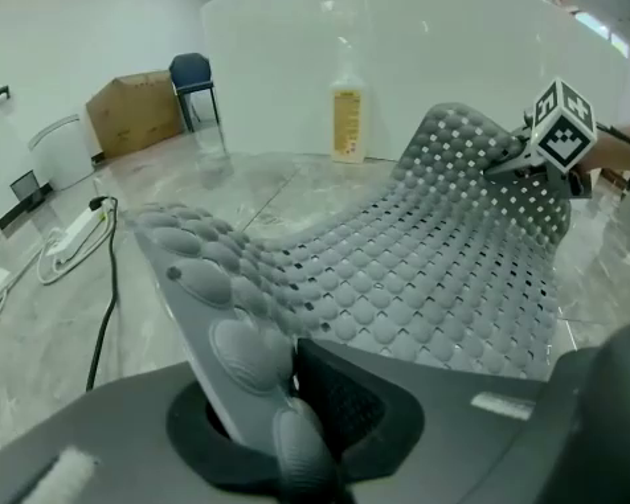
- How much farther than the spot at pixel (410, 131) is the spot at pixel (228, 158) from the camera?
A) 77 mm B) 140 mm
- B)
- depth from camera for the spot at pixel (121, 303)
A) 68 mm B) 97 mm C) 140 mm D) 200 mm
- D)
- Depth estimate for the spot at pixel (421, 93), please.
A) 669 mm B) 410 mm
- B)
- Say the depth of the spot at pixel (354, 143).
A) 492 mm B) 161 mm C) 282 mm D) 860 mm
- A)
- Say how much deeper the spot at pixel (269, 105) sits than the spot at pixel (228, 195).
A) 123 mm B) 188 mm C) 80 mm
- A)
- How far are the spot at pixel (421, 93) and the spot at pixel (269, 105) from each other?
A) 449 mm B) 1638 mm C) 858 mm D) 3127 mm
- A)
